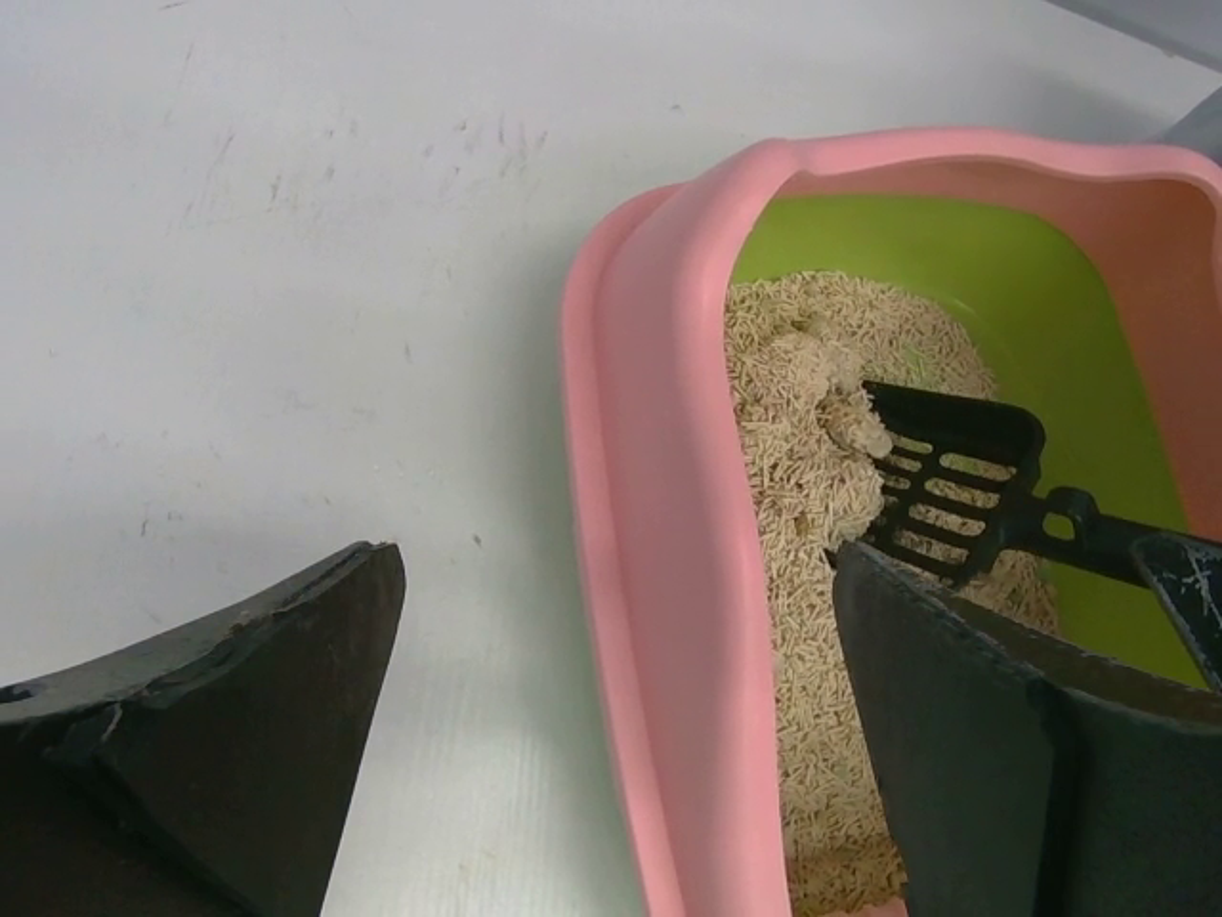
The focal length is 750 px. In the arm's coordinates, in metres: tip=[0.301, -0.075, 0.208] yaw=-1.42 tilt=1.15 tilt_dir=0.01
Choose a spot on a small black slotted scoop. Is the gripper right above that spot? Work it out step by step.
Small black slotted scoop: pixel (982, 516)
Going straight down, the gripper lands at: (491, 610)
Gap right in the image ≈ 0.188 m
Gap up in the image ≈ 0.036 m
Image right, in the arm's axes = (cos(yaw), sin(yaw)) = (cos(-1.42), sin(-1.42)) = (0.150, -0.989)
Image up, in the arm's axes = (-sin(yaw), cos(yaw)) = (0.989, 0.150)
Move = gap right · image right + gap up · image up = 0.188 · (0.150, -0.989) + 0.036 · (0.989, 0.150) = (0.064, -0.181) m
Target = tip + move = (0.301, -0.075) + (0.064, -0.181) = (0.365, -0.256) m
Distance to move = √(0.064² + (-0.181)²) = 0.192 m
Lined up (within 0.02 m)? 0.192 ≥ 0.02, so no
